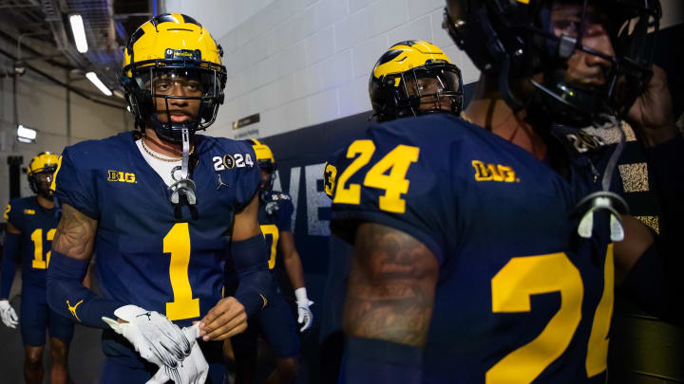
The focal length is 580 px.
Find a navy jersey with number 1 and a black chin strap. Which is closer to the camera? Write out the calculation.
Navy jersey with number 1: pixel (154, 225), depth ≈ 138.1 cm
Black chin strap: pixel (605, 197), depth ≈ 82.3 cm
Compare the depths: 82.3 < 138.1
Closer: black chin strap
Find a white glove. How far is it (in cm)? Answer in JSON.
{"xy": [152, 336], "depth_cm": 125.6}
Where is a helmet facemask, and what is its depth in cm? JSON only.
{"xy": [166, 102], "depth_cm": 141.7}
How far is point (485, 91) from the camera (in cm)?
93.8
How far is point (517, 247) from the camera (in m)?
0.813
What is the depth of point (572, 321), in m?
0.863
